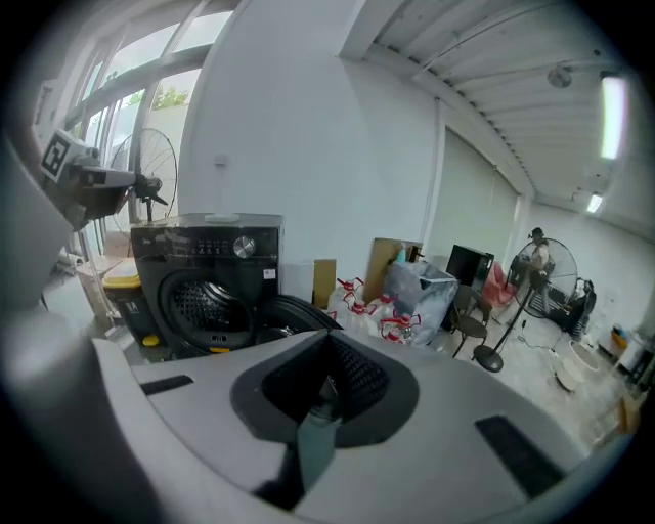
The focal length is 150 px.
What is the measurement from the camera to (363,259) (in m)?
1.533

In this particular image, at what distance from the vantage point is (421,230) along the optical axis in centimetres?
162.7

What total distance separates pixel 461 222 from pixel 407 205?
1237mm

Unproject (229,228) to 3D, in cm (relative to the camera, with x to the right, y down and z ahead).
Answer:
(-32.3, -8.8, 43.6)

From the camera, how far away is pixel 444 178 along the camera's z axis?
1599 millimetres

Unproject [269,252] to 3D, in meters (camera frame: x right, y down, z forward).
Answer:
(-0.206, -0.014, 0.494)

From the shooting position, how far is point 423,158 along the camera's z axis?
1.353m

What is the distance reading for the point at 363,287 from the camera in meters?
1.641

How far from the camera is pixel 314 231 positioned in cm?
132.4

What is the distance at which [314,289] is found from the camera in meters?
1.429

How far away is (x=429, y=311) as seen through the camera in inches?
49.12

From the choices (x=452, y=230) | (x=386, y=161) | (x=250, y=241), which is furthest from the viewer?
(x=452, y=230)

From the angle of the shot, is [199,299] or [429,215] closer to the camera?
[199,299]

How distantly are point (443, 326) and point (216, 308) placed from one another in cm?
252.7

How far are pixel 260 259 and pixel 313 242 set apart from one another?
2.863 feet

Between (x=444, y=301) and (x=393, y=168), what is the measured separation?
54.28 inches

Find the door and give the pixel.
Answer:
(298, 312)
